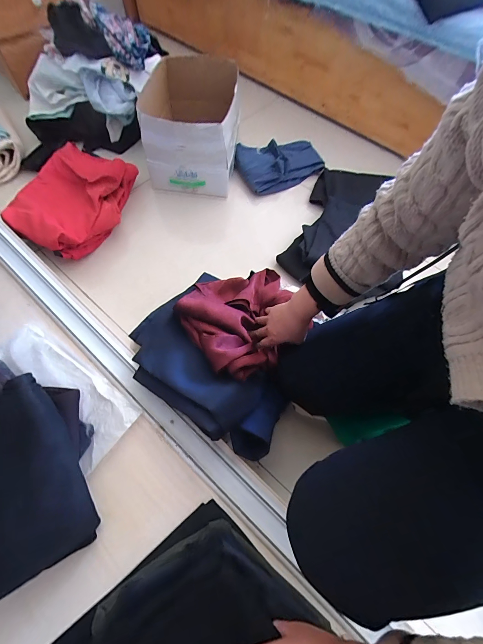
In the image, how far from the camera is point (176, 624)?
407mm

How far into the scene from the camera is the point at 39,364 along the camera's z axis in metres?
0.601

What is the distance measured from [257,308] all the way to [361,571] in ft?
1.574

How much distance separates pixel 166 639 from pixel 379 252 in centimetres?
60.9

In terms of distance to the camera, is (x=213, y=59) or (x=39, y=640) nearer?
(x=39, y=640)

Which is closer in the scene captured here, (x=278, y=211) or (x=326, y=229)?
(x=326, y=229)

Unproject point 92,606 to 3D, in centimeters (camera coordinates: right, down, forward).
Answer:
(-23.3, 44.4, 45.3)

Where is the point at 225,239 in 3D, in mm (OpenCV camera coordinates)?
(-58, -296, 1040)

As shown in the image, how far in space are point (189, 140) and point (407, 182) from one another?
27.62 inches

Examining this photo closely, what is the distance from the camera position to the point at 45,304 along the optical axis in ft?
2.246

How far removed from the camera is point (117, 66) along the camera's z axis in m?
0.937

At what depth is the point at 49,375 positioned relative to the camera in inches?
23.32

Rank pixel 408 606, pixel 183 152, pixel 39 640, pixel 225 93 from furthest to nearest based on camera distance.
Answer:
pixel 225 93 > pixel 183 152 > pixel 39 640 > pixel 408 606

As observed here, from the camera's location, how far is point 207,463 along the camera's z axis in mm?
547

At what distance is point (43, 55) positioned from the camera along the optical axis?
2.954 feet

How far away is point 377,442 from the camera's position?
1.284ft

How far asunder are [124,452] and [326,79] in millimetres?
1273

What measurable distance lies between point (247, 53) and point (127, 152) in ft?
1.847

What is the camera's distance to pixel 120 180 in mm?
939

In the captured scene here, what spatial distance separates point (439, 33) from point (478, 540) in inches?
45.21

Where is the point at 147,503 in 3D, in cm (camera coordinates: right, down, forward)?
(-16.6, 32.0, 51.3)

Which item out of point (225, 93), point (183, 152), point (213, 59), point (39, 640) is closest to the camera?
point (39, 640)
